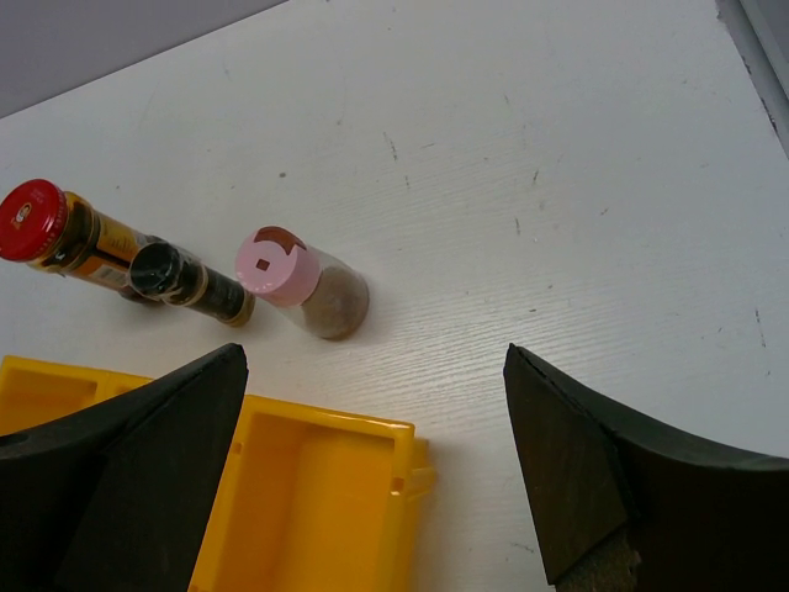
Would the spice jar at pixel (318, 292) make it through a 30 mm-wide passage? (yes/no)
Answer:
no
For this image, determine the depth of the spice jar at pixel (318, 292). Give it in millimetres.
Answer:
336 mm or so.
